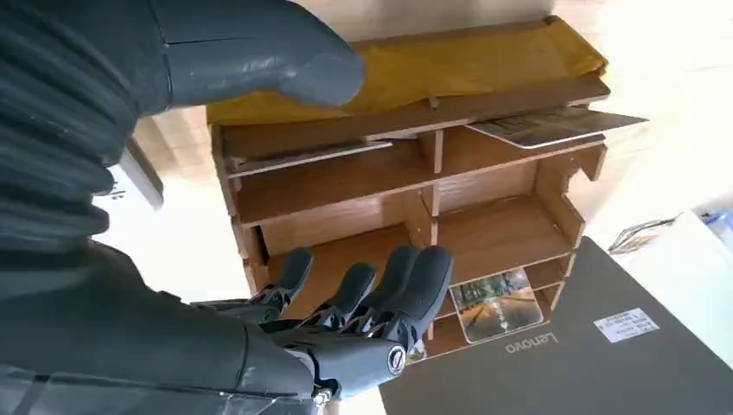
From the camera's viewpoint, the closer of the loose card @ 553,127 and the spot at 570,227 is the loose card @ 553,127.
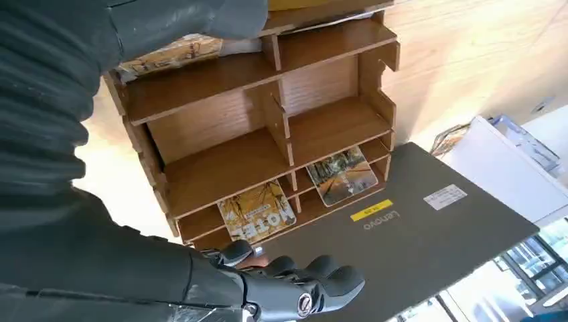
From the camera's viewpoint, the closer of the spot at 445,174 and the spot at 531,203 is the spot at 445,174.
